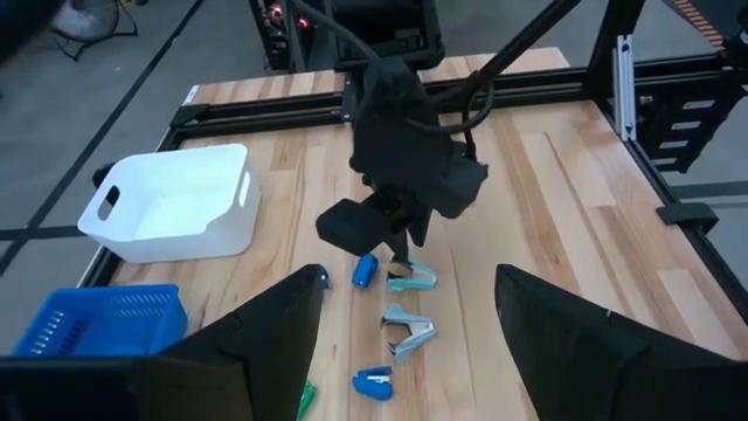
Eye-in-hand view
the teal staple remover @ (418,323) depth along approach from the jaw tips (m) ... 0.24
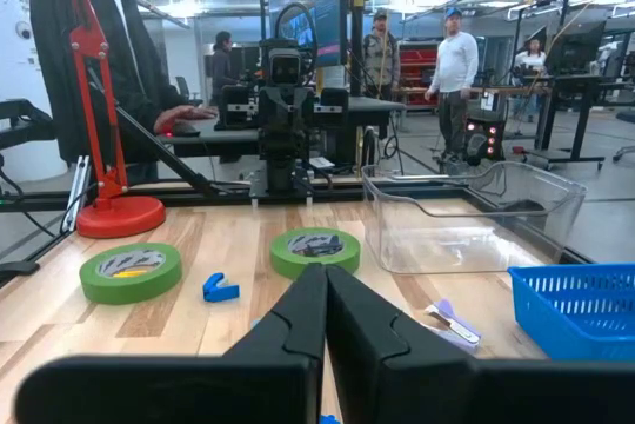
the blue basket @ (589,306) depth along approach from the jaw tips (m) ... 0.24
